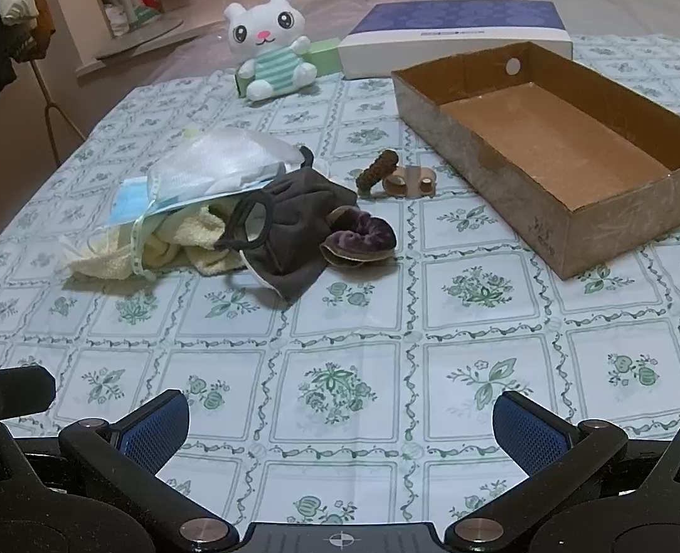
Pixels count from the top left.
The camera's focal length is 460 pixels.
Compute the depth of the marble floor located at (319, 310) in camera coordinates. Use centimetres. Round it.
can't see any marble floor
What is the depth value of point (382, 463) (centimetres)? Round it.
27
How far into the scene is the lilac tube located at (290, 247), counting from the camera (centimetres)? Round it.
no lilac tube visible
From the camera, how far is point (435, 248) (centimetres)? Round it.
39
